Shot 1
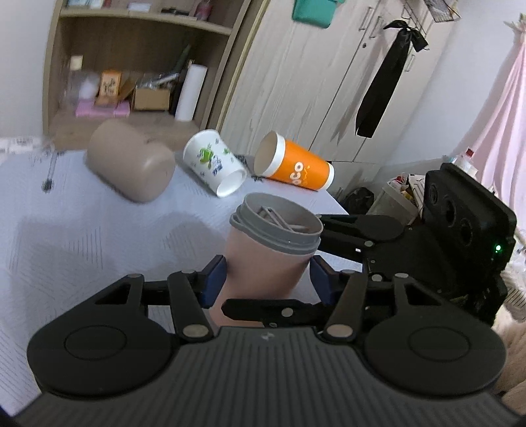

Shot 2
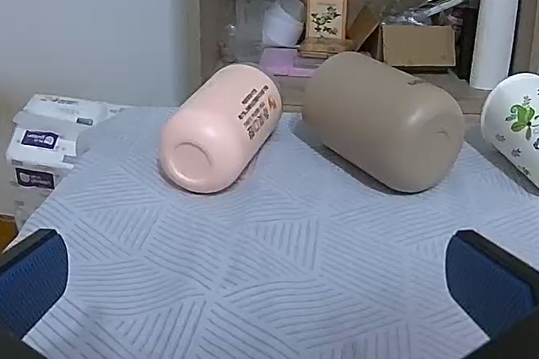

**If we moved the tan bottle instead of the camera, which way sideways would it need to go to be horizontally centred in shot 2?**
left

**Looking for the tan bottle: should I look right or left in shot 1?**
left

